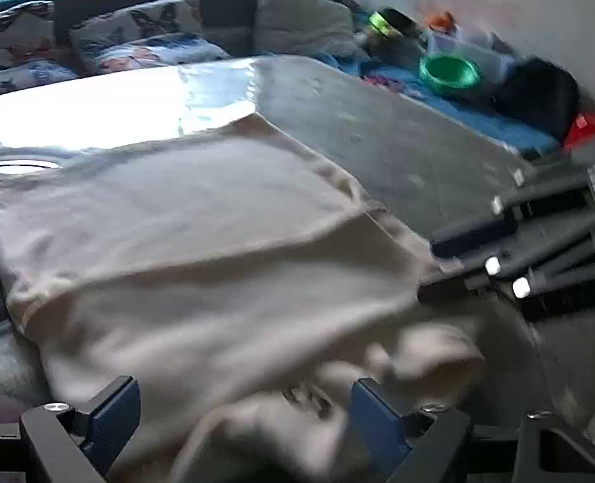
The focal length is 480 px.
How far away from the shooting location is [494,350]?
10.70 inches

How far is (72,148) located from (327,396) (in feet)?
1.158

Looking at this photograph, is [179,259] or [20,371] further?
[179,259]

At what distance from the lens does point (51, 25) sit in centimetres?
155.9

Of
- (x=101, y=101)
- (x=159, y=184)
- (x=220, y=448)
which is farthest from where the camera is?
(x=101, y=101)

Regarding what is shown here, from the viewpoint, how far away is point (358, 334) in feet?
0.799

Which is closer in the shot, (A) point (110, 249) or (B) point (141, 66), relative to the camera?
(A) point (110, 249)

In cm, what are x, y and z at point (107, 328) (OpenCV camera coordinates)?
(-8.9, 4.1, 21.0)

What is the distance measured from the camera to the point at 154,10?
181.9 centimetres

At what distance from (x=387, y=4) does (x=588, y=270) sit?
108.84 inches

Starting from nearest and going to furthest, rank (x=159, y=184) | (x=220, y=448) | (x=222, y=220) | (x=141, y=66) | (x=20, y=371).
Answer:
(x=220, y=448), (x=20, y=371), (x=222, y=220), (x=159, y=184), (x=141, y=66)

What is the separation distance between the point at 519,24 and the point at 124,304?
2389 mm

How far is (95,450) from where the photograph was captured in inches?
3.88

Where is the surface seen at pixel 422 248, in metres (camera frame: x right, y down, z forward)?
(0.085, 0.004, 0.316)

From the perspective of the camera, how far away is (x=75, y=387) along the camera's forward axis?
0.186 metres

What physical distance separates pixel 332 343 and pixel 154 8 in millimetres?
2005

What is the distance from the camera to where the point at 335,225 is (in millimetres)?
313

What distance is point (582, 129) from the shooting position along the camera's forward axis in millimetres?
1632

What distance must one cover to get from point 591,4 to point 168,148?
215.8cm

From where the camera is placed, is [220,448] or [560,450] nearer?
[560,450]

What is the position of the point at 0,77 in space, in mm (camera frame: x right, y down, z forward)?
(-1023, -603, 1376)

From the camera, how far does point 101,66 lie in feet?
5.365

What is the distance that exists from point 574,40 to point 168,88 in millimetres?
2025
